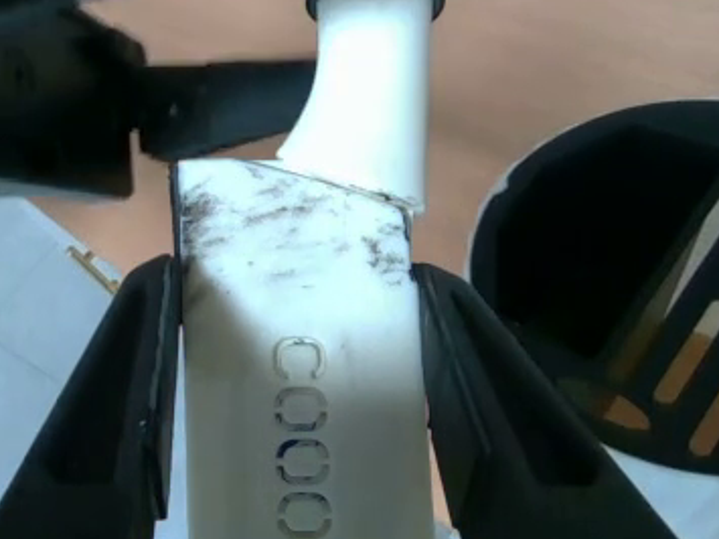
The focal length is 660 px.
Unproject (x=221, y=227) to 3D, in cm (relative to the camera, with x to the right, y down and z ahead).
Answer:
(-2.9, -0.9, 13.3)

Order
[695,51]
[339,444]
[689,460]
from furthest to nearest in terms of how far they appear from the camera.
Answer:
[695,51] > [689,460] > [339,444]

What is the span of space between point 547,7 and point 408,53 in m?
0.544

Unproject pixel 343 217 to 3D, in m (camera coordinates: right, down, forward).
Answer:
(-0.004, -0.010, 0.137)

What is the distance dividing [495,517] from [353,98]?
0.292 ft

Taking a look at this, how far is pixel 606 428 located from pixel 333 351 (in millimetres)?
136

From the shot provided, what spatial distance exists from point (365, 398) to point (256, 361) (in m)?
0.022

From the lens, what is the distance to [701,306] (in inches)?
9.80

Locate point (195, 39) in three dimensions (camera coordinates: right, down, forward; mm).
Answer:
(-188, -262, 742)

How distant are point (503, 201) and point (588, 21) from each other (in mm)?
409

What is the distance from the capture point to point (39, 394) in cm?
137.1

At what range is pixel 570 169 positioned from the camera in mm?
285

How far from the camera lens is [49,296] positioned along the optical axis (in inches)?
53.75

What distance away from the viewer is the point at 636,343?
9.68 inches

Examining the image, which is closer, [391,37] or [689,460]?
[391,37]

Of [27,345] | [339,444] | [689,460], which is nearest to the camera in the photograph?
[339,444]

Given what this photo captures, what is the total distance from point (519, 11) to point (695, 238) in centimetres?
43.8

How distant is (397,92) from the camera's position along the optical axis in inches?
5.73

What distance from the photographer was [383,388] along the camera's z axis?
0.426ft

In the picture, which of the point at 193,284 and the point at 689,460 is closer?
the point at 193,284

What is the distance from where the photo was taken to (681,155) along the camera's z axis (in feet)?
0.918

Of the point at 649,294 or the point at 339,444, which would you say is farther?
the point at 649,294

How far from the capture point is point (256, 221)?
0.441ft
